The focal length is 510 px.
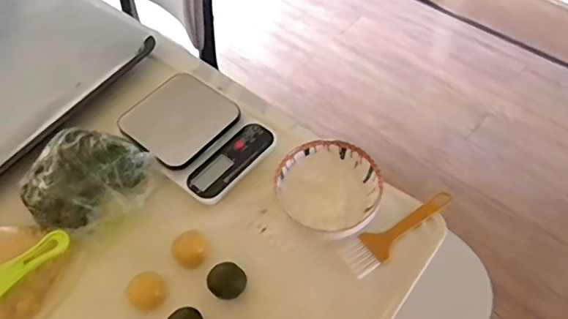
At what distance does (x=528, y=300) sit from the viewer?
1293mm

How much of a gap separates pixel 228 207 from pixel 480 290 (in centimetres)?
29.0

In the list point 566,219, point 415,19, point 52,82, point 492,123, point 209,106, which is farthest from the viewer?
point 415,19

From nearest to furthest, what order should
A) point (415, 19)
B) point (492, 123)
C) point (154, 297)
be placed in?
1. point (154, 297)
2. point (492, 123)
3. point (415, 19)

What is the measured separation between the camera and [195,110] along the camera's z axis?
65.4cm

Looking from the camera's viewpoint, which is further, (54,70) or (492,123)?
(492,123)

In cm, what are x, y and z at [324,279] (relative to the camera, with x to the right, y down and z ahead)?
(4.3, 12.7, 54.4)

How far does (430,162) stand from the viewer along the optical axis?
58.60 inches

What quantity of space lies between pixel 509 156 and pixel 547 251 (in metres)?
0.291

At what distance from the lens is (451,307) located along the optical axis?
0.527 metres

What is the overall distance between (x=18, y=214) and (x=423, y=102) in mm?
1307

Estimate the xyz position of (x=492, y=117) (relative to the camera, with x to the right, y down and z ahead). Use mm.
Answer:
(660, -133, 1621)

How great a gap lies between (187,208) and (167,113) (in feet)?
0.442

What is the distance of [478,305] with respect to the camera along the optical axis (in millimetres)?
527

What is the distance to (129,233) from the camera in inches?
22.83

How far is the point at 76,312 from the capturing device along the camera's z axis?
539mm

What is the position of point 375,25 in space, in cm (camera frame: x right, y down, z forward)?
(33.3, -49.1, 187.2)

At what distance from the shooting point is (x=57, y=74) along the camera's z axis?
73.6 cm

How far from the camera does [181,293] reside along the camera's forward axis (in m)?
0.549

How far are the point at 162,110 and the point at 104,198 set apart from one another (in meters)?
0.141

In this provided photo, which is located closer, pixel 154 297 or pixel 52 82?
pixel 154 297

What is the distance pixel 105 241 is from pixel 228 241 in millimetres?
140

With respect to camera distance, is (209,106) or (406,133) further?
(406,133)
